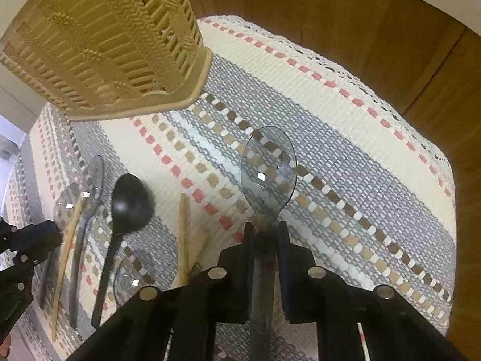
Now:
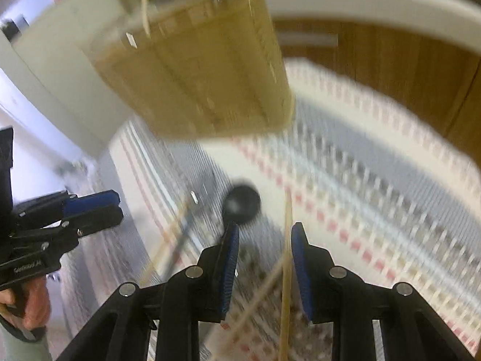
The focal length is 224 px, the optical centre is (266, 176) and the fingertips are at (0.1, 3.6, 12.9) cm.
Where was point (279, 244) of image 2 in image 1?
[174, 255]
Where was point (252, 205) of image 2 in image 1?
[142, 205]
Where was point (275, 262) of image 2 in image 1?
[172, 276]
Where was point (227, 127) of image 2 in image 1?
[126, 104]
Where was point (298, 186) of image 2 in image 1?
[199, 182]
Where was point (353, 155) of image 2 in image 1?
[277, 141]
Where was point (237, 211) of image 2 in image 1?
[123, 212]
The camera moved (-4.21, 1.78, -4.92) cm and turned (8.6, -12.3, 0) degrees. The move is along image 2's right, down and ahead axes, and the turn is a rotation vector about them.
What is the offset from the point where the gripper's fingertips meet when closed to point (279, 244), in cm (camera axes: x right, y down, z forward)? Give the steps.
In image 1: (174, 255)
Lens distortion: too large to triangulate
Depth by eye: about 18.0 cm
Right of the camera = (x - centre x) * depth / focal length = (279 - 266) * 18.0 / 224 = 1.0 cm
Down from the camera = (y - centre y) * depth / focal length = (244 - 176) * 18.0 / 224 = 5.5 cm
Offset = (right, down, depth) - fingertips = (1.0, 5.5, 18.0) - (0.1, 3.6, 12.9) = (0.9, 1.9, 5.1) cm
If I closed now, would that point be between the fingertips? no
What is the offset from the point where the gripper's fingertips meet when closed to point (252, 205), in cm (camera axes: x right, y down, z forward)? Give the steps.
In image 1: (142, 205)
Lens distortion: too large to triangulate
Depth by eye: about 18.8 cm
Right of the camera = (x - centre x) * depth / focal length = (252 - 266) * 18.8 / 224 = -1.2 cm
Down from the camera = (y - centre y) * depth / focal length = (205 - 176) * 18.8 / 224 = 2.4 cm
Offset = (right, down, depth) - fingertips = (-1.2, 2.4, 18.8) - (0.1, 3.6, 12.9) = (-1.3, -1.2, 5.9) cm
If I closed now, would that point be between the fingertips? no
